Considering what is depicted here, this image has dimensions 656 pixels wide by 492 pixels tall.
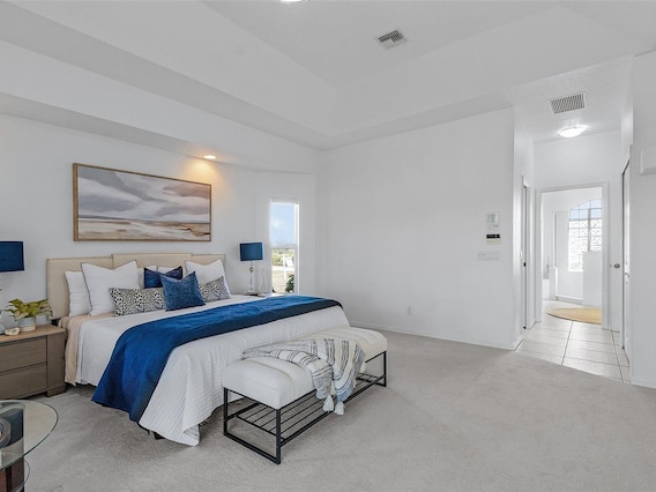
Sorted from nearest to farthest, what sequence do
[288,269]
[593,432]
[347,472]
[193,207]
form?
[347,472]
[593,432]
[193,207]
[288,269]

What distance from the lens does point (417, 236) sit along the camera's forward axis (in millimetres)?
5152

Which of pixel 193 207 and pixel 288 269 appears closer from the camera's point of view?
pixel 193 207

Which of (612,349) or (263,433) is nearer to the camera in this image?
(263,433)

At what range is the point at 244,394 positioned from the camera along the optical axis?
234 centimetres

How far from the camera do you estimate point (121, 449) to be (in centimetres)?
230

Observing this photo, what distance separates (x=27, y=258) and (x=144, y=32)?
7.73 feet

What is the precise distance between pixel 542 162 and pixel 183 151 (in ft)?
18.3

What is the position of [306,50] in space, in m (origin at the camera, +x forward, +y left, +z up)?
(3.92, 0.23, 2.12)

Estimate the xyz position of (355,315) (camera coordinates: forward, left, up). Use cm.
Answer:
(584, -44, -113)

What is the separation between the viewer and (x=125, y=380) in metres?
2.53

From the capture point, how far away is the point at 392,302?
17.7ft

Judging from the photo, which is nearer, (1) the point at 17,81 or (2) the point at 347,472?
(2) the point at 347,472

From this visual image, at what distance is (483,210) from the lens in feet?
15.0

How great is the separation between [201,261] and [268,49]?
2.73 m

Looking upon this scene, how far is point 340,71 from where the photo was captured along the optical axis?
4401 mm

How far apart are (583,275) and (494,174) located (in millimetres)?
5075

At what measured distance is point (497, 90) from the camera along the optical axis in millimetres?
3834

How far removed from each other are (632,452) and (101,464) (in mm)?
3222

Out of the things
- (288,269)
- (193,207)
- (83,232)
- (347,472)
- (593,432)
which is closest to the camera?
(347,472)

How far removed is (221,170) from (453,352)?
13.0ft

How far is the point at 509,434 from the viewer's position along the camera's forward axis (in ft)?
7.98

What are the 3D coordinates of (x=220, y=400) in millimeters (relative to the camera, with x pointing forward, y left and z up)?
(2607, 776, -1109)
